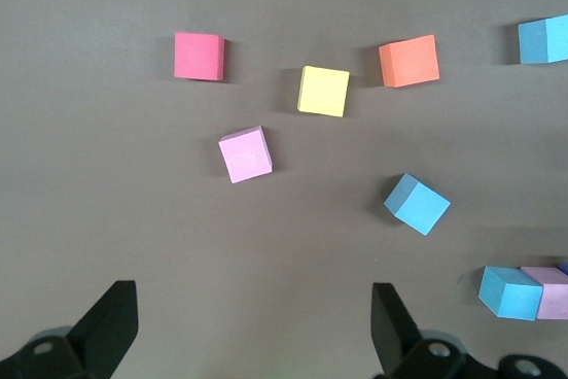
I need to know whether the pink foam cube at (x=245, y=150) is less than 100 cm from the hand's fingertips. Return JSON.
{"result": true}

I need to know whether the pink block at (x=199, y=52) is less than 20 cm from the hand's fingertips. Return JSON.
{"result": false}

